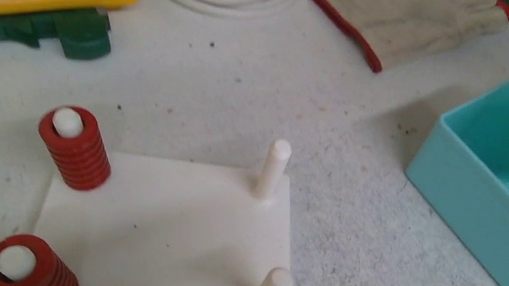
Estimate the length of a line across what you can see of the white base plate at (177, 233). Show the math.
Physical size ≈ 16.1 cm
Opposite edges: (34, 232), (290, 240)
Size in the image = √((290 − 34)² + (240 − 232)²) = 256 px
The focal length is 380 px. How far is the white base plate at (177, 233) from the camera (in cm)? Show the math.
Distance from the camera = focal length × physical size ÷ size in the image = 380 × 16.1 ÷ 256 = 23.9 cm
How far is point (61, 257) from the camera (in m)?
0.226
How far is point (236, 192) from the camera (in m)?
0.274
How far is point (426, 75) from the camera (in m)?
0.418
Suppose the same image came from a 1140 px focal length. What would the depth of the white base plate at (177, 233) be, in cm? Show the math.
Distance from the camera = focal length × physical size ÷ size in the image = 1140 × 16.1 ÷ 256 = 71.7 cm
